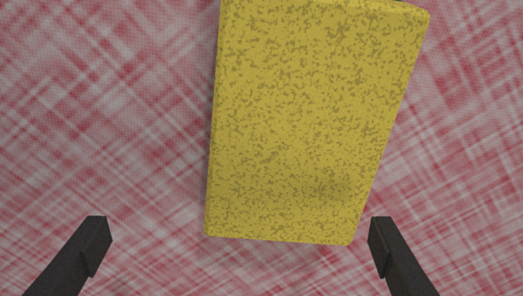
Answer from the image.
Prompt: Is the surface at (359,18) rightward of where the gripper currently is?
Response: yes

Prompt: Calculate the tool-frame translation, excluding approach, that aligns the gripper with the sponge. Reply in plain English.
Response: Aligning the claw with the sponge in the tool frame takes 24 mm right and 37 mm up.

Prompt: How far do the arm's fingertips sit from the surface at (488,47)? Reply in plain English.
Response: From the fingertips, the distance to the surface at (488,47) comes to 128 mm.

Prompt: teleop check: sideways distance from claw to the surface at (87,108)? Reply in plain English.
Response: Relative to the jaws, the side-to-side position of the surface at (87,108) is 68 mm left.

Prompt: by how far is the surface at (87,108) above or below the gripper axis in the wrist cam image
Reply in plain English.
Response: The vertical component of the surface at (87,108)'s offset from the gripper axis, in the wrist image, is 30 mm up.

